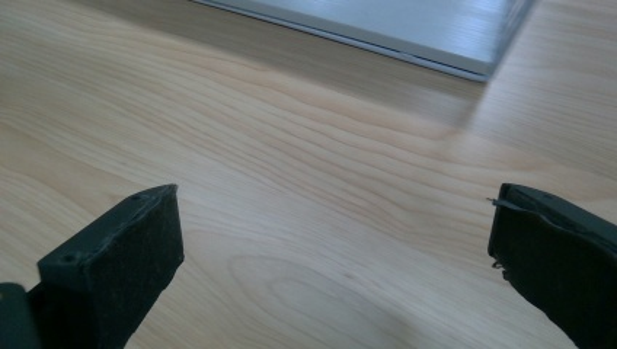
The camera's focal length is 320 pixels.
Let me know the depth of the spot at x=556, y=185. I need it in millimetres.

188 mm

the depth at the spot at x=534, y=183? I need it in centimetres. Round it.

19 cm

